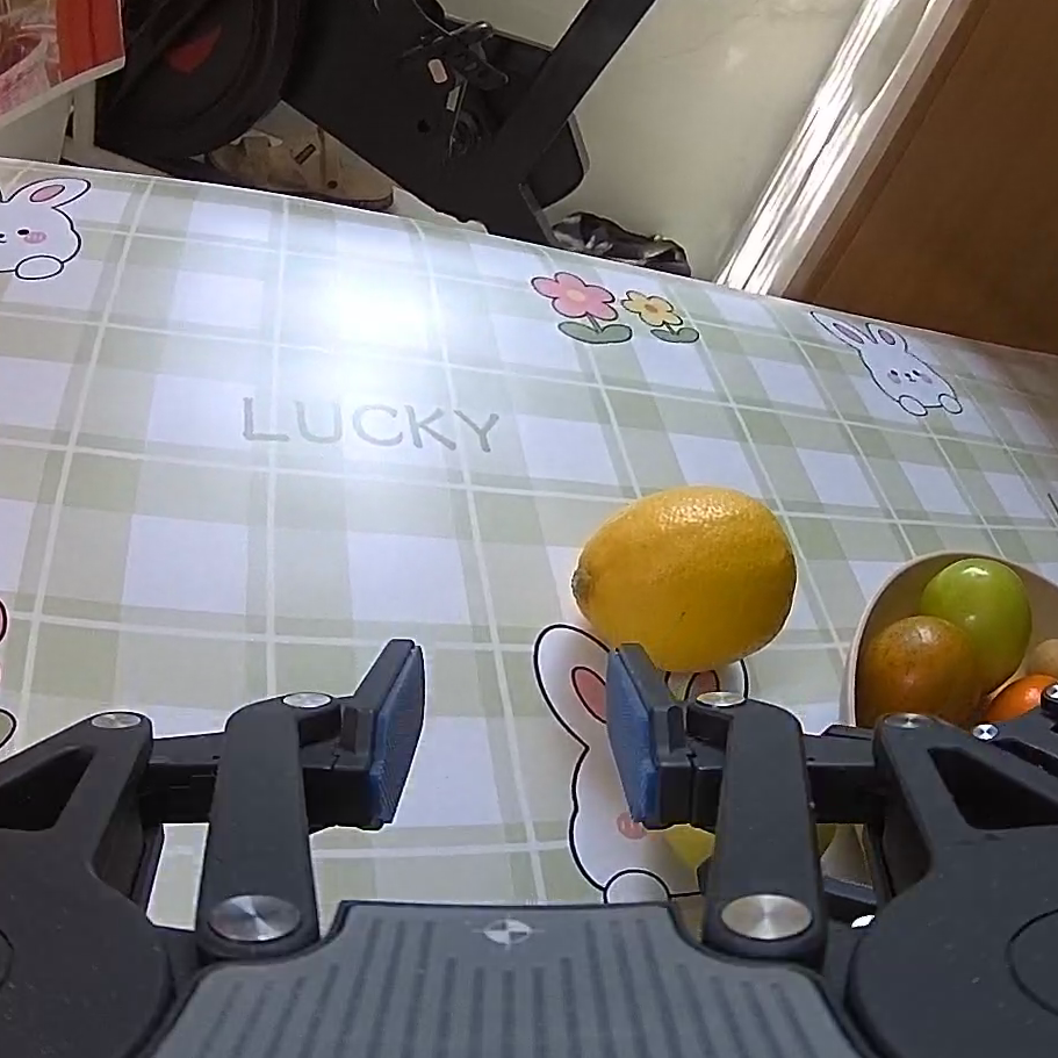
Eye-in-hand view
If a tool sweeps the lemon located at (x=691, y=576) leftward in the camera image, does the lemon get closer to the green apple? No.
To look directly at the lemon, should a person facing the camera head-on turn right or left? Left.
Suppose someone pokes the green apple so it slides right in the picture; does it go away from the centre or toward the centre of the frame? Away from the centre.
